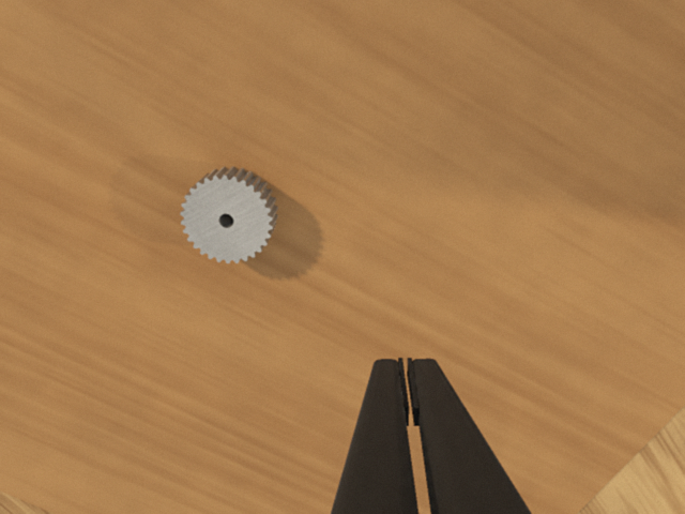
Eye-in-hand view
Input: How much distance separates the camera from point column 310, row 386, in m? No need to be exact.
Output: 0.24 m
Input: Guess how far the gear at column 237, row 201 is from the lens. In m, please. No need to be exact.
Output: 0.20 m
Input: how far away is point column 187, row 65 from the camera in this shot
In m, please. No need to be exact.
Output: 0.19 m
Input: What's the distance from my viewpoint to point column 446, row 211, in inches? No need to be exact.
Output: 8 in
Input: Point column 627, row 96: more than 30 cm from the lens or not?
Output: nope
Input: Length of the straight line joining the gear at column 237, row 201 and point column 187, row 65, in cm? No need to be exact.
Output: 5 cm
